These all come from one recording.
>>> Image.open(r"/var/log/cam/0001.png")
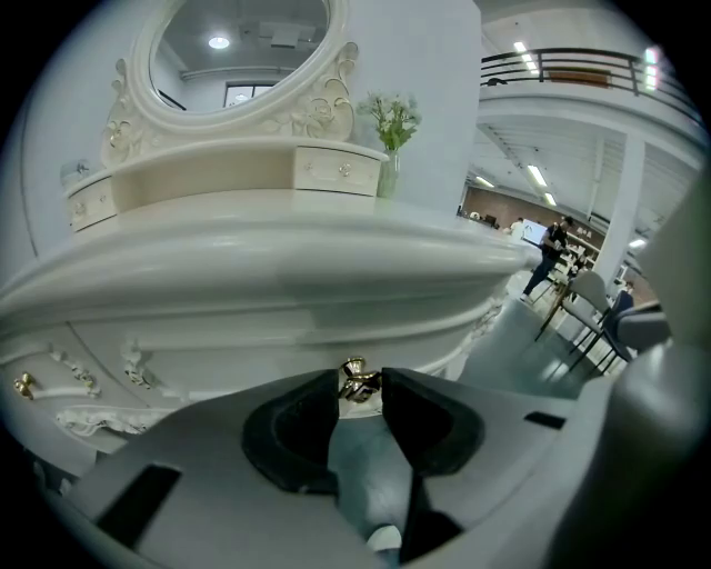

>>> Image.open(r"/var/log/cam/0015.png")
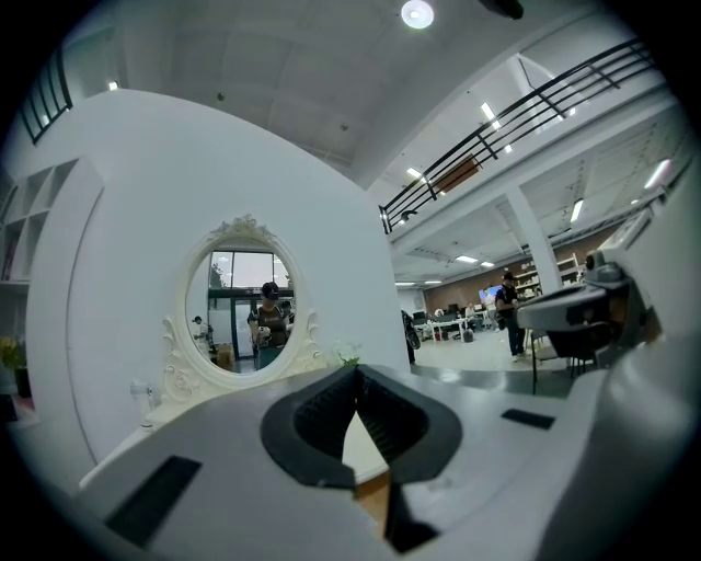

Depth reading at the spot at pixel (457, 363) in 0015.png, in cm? 277.1 centimetres
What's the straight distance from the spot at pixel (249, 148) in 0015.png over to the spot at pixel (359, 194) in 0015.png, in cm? 84.0 centimetres
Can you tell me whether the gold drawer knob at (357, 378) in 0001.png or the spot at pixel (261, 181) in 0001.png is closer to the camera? the gold drawer knob at (357, 378) in 0001.png
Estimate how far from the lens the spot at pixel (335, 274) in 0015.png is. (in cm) 85.2 centimetres
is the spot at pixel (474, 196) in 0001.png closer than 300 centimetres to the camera no
